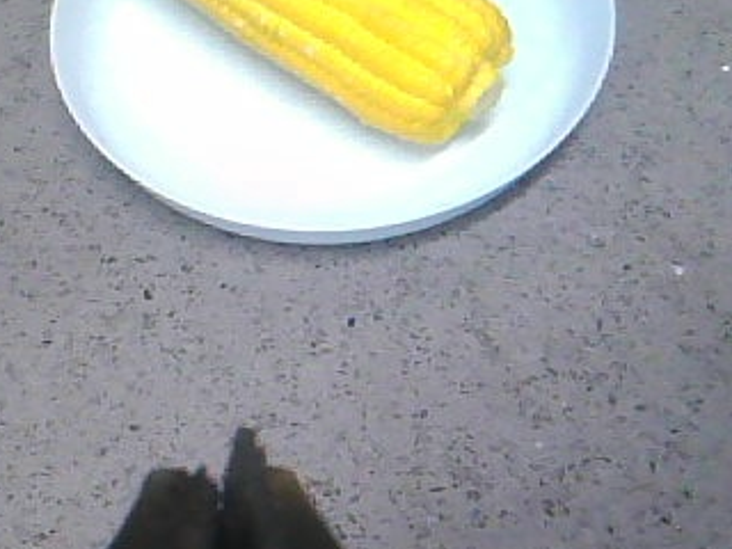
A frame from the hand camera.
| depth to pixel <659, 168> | 0.362 m |
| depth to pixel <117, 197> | 0.353 m |
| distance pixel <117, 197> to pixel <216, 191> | 0.033 m |
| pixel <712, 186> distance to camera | 0.358 m |
